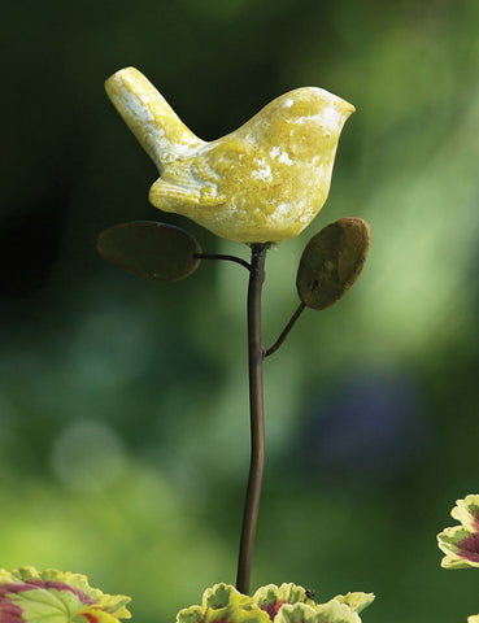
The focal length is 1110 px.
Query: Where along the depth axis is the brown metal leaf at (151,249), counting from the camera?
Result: around 42.7 centimeters
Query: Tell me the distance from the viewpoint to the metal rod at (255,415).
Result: around 41.5 centimeters
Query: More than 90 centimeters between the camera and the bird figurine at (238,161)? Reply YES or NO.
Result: NO
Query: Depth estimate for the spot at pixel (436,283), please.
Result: around 52.4 centimeters
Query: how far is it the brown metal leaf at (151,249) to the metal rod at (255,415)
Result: around 7.5 centimeters
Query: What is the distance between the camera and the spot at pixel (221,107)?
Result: around 52.1 centimeters
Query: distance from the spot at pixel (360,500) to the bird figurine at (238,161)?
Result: around 20.5 centimeters
